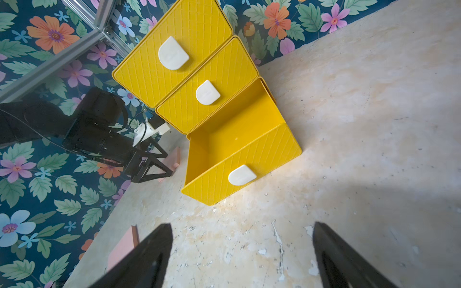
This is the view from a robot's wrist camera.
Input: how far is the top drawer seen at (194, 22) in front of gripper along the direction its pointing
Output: About 20.8 cm.
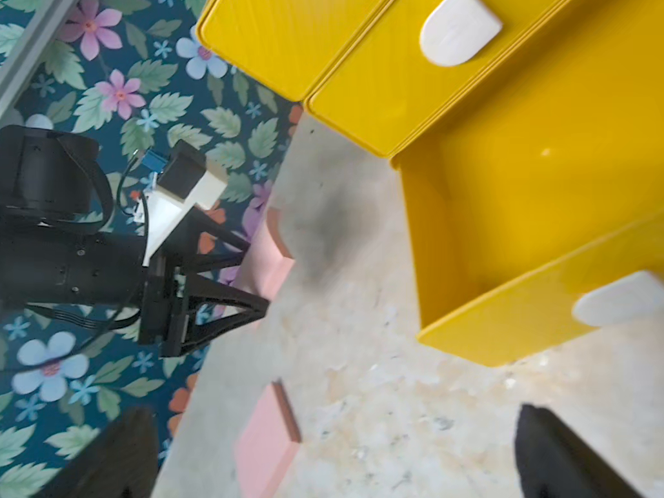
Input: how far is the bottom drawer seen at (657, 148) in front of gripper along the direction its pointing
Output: About 15.7 cm.
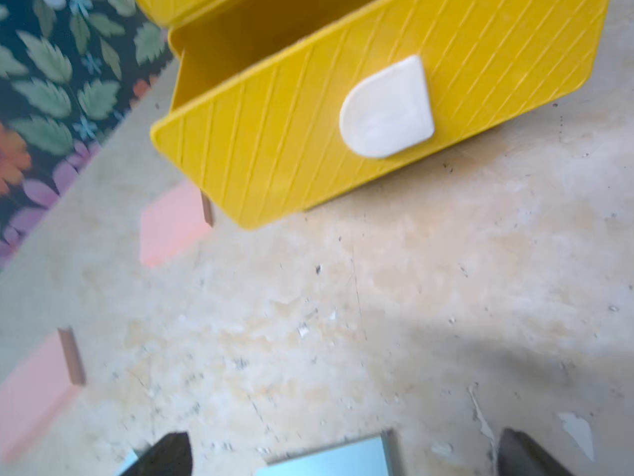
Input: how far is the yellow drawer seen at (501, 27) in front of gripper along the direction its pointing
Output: About 8.7 cm.
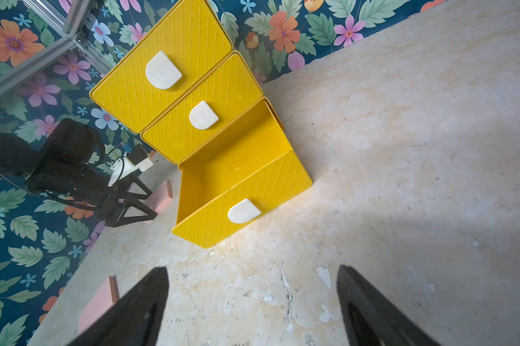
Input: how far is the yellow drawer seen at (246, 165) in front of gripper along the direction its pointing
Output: About 24.9 cm.
